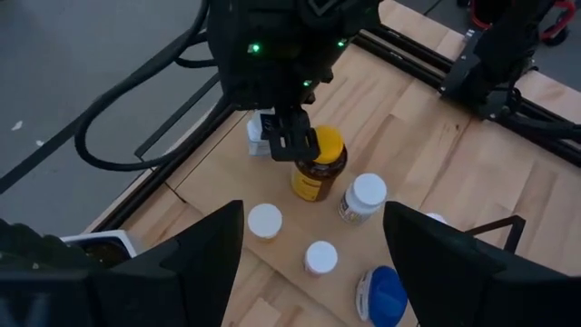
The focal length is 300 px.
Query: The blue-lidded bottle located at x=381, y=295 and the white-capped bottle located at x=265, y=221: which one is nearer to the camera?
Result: The blue-lidded bottle is in front.
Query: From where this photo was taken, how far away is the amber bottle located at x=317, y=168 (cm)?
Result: Its depth is about 35.6 centimetres.
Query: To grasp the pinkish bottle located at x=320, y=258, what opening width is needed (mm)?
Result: About 41 millimetres.
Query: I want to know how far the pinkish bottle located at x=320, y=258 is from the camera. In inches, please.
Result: 14.0 inches.
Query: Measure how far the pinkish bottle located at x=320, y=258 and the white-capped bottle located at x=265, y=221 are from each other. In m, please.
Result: Somewhere around 0.084 metres.
